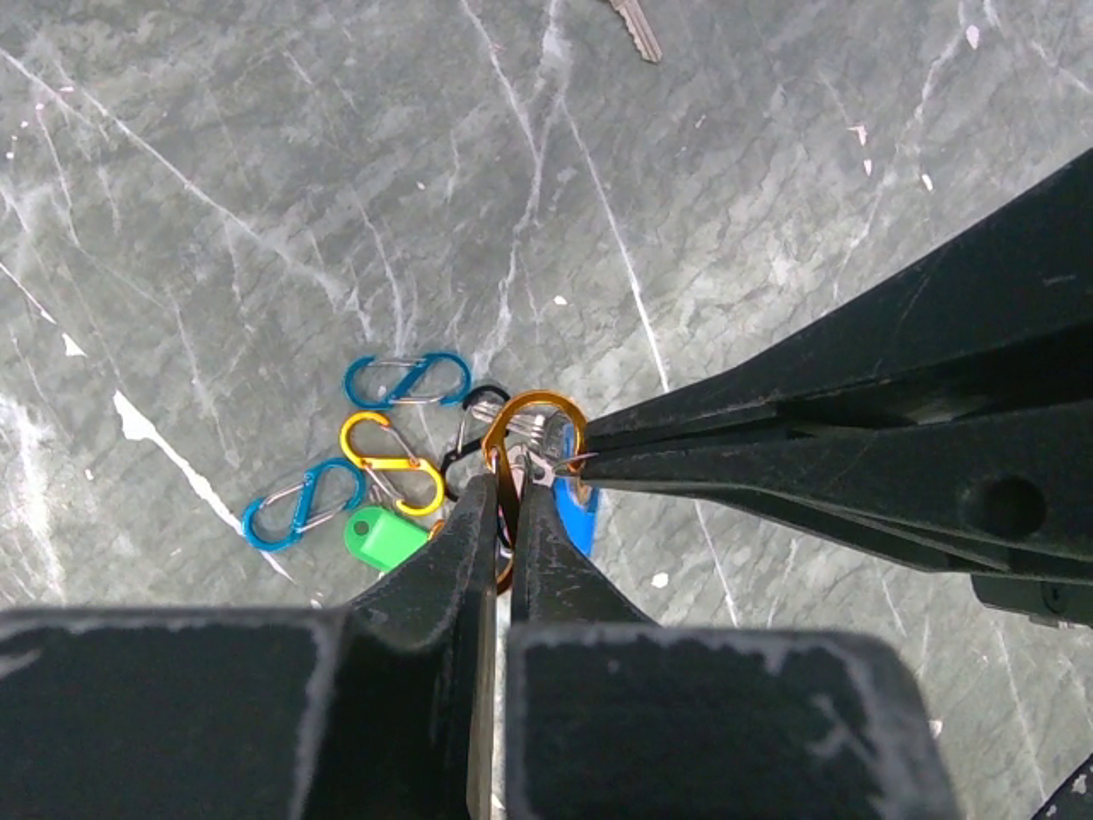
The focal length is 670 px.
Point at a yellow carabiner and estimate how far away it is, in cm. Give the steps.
Pixel: (373, 465)
Edges: (347, 419), (436, 508)
Span in pixels = sqrt((436 - 347)**2 + (508 - 419)**2) = 126 px
True span ~ 5.2 cm
Depth = focal length * true span / span in pixels = 670 * 5.2 / 126 = 27.7 cm
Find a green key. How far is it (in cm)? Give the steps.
Pixel: (381, 538)
Edges: (369, 563), (395, 515)
Span in pixels = sqrt((395 - 369)**2 + (563 - 515)**2) = 55 px
True span ~ 2.2 cm
Depth = focal length * true span / span in pixels = 670 * 2.2 / 55 = 26.8 cm
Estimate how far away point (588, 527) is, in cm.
28.8
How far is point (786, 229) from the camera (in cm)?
30.5
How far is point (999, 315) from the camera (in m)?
0.083
